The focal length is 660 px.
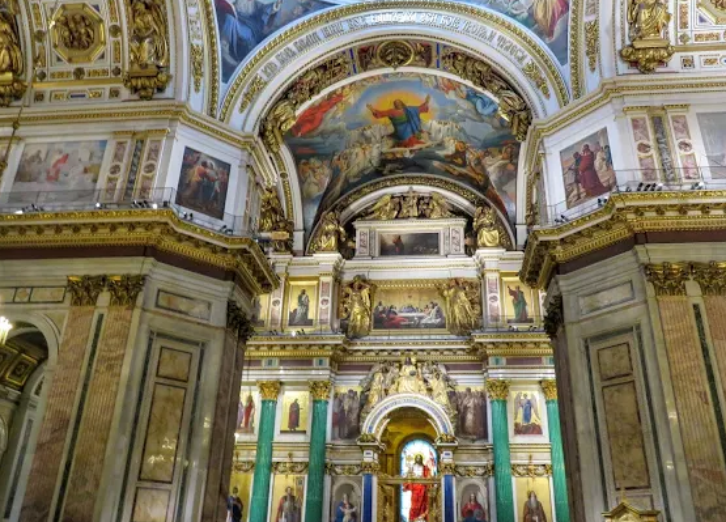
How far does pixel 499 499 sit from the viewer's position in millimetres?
17303

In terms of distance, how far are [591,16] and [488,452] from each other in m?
11.4

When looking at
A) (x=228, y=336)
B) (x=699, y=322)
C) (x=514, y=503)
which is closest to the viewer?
(x=699, y=322)

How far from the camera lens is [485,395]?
62.6 ft

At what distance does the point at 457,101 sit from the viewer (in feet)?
59.9

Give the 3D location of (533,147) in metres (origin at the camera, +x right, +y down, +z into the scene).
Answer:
(3.74, -2.50, 14.47)

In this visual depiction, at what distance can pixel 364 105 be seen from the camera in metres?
18.6

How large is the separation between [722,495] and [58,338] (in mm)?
11026

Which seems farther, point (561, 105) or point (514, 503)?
point (514, 503)

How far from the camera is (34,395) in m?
14.3

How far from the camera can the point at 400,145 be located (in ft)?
67.4

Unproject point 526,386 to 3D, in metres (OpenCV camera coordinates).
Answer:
(4.63, 3.56, 18.72)

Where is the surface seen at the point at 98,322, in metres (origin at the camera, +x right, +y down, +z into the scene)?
(-4.68, 1.09, 11.80)

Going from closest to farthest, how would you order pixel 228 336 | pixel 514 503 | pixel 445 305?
1. pixel 228 336
2. pixel 514 503
3. pixel 445 305

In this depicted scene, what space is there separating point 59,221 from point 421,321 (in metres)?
11.5

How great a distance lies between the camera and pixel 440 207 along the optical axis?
21901 mm

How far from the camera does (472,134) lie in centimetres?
1946

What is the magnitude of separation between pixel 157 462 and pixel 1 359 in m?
4.47

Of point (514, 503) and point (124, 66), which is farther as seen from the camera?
point (514, 503)

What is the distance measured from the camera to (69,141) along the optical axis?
45.7 feet

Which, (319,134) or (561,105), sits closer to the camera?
(561,105)

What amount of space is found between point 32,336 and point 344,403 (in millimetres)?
9055

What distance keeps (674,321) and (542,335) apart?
26.5 ft
